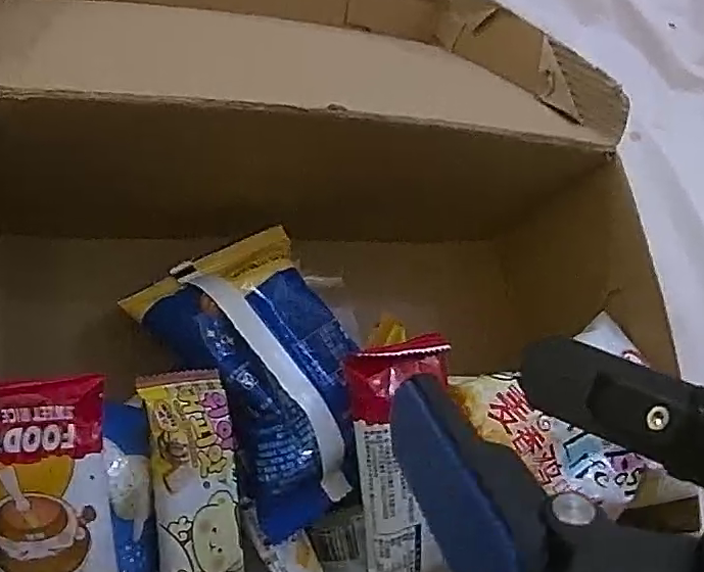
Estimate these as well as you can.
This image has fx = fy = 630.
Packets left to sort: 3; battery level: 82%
What's the z-distance of the surface at (257, 342) from the camera? Use a full sentence. From where the picture was taken, the surface at (257, 342) is about 217 millimetres away.
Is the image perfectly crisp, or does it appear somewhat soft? The image appears somewhat soft, with fine details lacking sharpness.
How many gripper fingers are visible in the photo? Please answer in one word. Two
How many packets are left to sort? There are 3 packets left to sort.
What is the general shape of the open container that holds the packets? The open container is rectangular.
